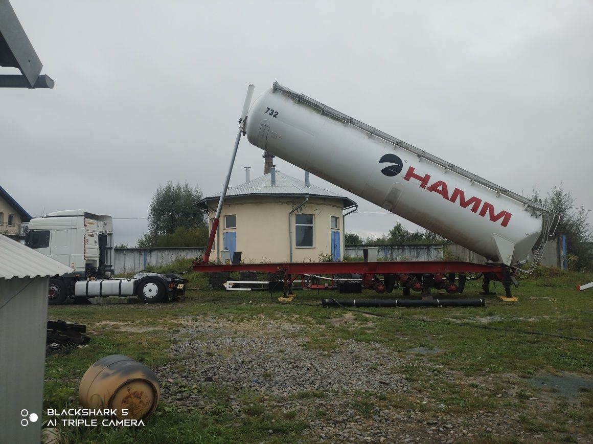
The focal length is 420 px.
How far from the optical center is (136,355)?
668 centimetres

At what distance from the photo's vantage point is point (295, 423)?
4.28 metres

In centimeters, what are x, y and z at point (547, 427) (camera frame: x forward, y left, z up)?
(418, -250, -205)

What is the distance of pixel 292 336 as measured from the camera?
27.4 ft

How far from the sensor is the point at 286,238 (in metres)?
20.3

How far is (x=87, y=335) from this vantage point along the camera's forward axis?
7.70 metres

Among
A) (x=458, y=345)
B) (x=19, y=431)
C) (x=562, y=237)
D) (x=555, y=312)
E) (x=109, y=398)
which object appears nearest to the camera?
(x=19, y=431)

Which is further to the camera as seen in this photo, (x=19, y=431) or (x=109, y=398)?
(x=109, y=398)

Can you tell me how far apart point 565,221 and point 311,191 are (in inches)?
661

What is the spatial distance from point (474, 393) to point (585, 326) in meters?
5.73

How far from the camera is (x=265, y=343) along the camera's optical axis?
7.80m

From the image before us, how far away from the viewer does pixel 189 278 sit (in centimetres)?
2098

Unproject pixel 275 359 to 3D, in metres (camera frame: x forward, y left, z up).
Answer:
(6.65, 0.34, -2.18)

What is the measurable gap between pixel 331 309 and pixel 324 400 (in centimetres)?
691

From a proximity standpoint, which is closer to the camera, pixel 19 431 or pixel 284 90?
pixel 19 431

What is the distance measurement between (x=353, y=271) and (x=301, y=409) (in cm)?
916

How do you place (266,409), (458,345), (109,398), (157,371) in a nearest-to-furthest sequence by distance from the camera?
(109,398) → (266,409) → (157,371) → (458,345)

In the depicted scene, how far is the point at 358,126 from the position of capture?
12719mm

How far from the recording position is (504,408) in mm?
4652

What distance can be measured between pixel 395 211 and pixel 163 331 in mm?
7506

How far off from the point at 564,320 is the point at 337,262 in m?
6.31

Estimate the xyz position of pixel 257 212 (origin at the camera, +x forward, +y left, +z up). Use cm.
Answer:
(2031, 190, 46)

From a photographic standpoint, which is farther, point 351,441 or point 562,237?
point 562,237
